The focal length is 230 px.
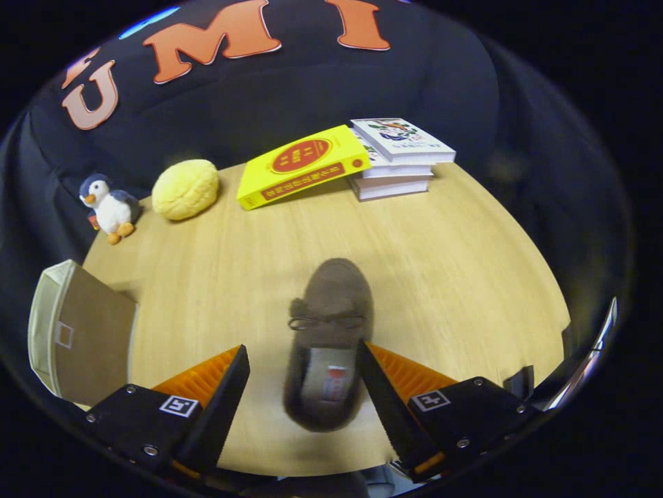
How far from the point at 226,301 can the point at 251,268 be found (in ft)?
0.24

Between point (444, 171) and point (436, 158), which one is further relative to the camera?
point (444, 171)

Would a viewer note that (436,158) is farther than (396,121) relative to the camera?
No

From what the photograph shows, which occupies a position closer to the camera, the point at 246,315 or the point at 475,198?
the point at 246,315

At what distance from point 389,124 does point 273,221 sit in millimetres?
409

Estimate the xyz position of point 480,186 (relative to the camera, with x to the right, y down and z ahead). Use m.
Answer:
(0.361, -0.172, 0.439)

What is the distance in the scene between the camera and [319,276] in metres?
0.27

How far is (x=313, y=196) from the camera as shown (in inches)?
17.71

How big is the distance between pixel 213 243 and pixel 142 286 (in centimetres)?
18.7

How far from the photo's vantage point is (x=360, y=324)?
0.20 metres

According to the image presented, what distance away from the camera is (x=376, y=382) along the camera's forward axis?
106 millimetres

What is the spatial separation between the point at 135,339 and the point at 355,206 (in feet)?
1.63

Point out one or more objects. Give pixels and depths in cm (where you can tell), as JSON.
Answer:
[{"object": "wooden tabletop", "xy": [440, 276], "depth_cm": 30.9}, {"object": "small plush penguin", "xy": [108, 205]}, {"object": "brown moccasin-style shoe", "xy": [329, 346], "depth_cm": 18.8}, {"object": "beige fabric storage box", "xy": [75, 339]}, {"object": "yellow book", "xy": [300, 165], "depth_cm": 40.3}]

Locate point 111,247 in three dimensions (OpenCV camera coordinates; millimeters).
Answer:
(-614, -15, 415)

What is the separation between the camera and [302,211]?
1.384ft

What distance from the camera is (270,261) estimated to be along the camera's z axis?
0.35 metres

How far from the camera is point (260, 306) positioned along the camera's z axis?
0.30 metres

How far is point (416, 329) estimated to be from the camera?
263mm
